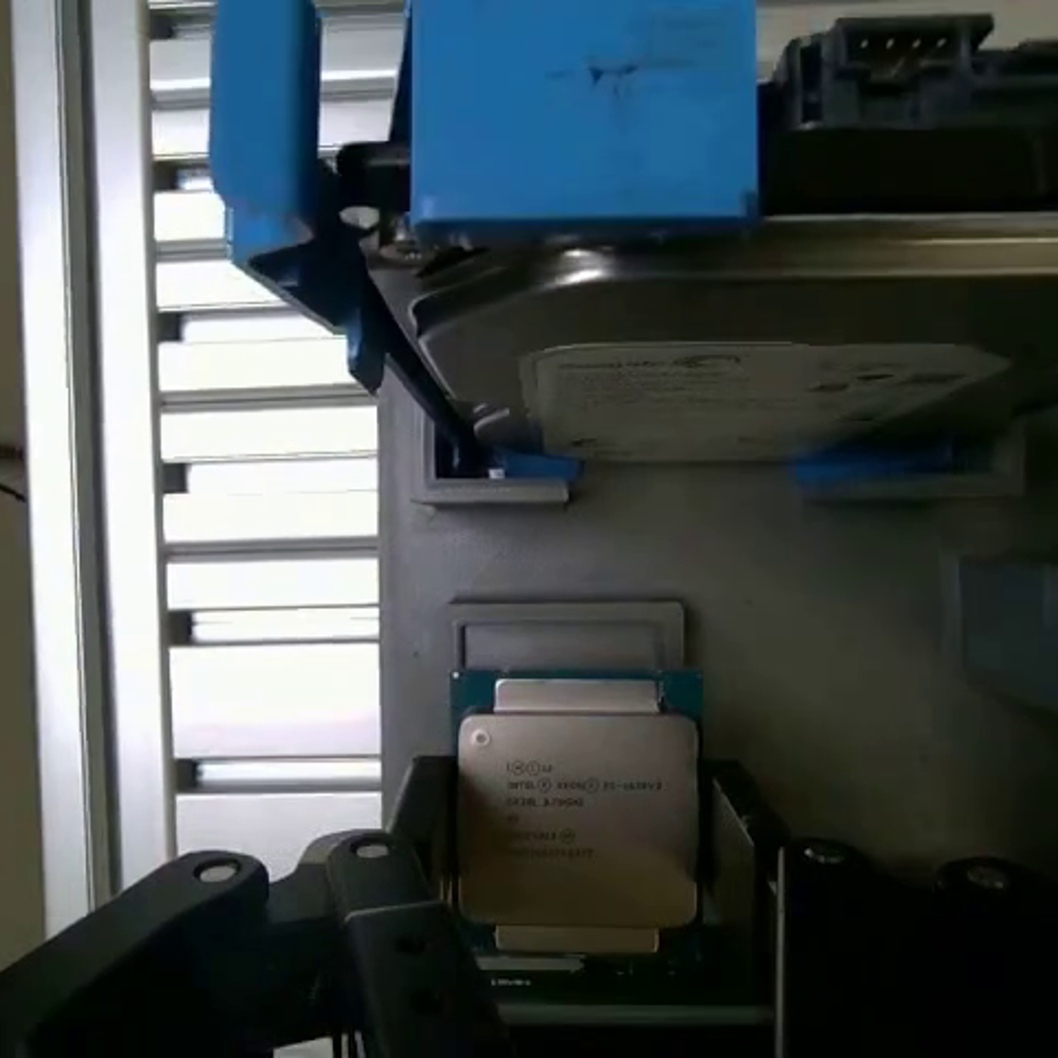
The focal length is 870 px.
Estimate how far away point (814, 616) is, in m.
0.216
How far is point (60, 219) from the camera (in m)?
0.229
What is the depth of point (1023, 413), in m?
0.145
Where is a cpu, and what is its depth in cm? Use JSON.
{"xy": [578, 803], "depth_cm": 14.2}
